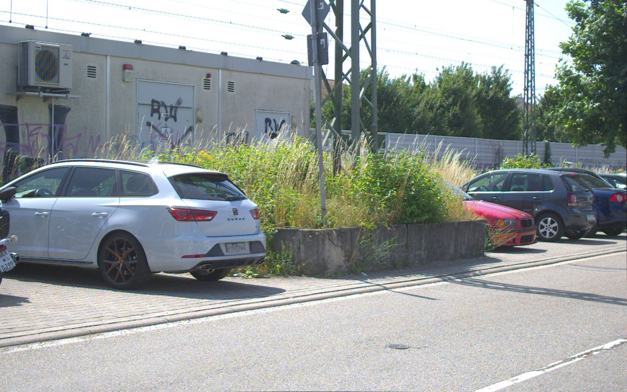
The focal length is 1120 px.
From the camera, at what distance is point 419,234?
15903 millimetres

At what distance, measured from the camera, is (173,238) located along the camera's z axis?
12.2 metres

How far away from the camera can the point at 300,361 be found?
879cm

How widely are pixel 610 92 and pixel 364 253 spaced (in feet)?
61.6

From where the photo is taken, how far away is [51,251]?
516 inches

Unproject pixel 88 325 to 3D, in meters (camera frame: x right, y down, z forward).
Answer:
(-2.00, 1.19, 10.03)

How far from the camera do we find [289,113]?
24.0m

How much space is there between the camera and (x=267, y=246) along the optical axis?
12944 mm

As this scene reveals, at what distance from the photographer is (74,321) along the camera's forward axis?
10.2m

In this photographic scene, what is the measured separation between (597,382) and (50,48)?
40.0 feet

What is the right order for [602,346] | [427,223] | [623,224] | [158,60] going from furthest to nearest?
[623,224] → [158,60] → [427,223] → [602,346]

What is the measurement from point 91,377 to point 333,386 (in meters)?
1.71

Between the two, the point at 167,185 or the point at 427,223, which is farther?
the point at 427,223

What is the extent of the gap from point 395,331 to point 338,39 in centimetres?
744

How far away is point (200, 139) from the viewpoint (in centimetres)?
2180

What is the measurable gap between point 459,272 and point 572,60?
58.9 ft

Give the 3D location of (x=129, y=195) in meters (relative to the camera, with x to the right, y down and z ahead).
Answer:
(-2.08, 0.04, 12.76)

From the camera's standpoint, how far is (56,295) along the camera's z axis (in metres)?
12.2

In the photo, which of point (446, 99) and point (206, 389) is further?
point (446, 99)

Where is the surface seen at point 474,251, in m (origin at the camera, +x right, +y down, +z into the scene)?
(2.55, 0.91, 17.47)

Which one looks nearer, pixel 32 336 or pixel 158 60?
pixel 32 336

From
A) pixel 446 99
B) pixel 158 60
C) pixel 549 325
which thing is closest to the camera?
pixel 549 325

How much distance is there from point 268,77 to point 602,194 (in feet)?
24.1
